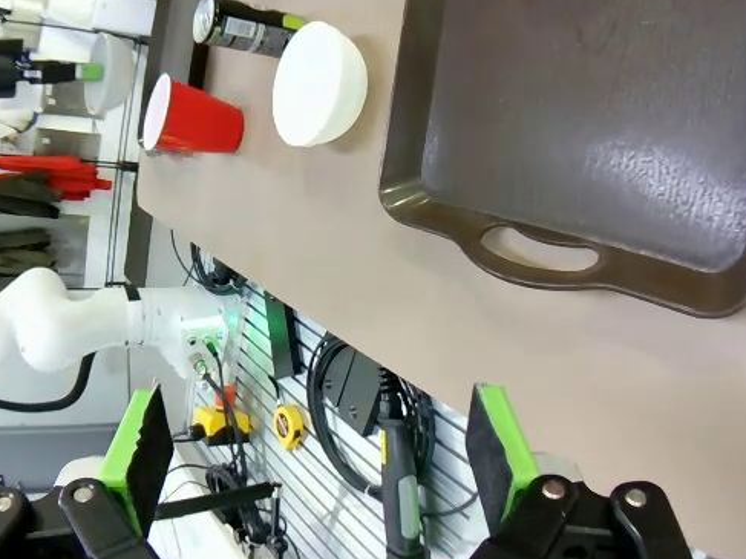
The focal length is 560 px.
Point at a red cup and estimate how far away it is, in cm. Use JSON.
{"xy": [189, 121], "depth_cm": 65.0}
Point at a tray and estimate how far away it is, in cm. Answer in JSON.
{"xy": [590, 92], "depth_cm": 29.2}
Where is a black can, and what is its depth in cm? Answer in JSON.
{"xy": [230, 23], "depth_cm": 52.7}
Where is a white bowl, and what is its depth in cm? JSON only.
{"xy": [322, 72], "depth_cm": 45.8}
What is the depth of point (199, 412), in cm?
97.9
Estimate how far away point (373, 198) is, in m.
0.47
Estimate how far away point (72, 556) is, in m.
0.09
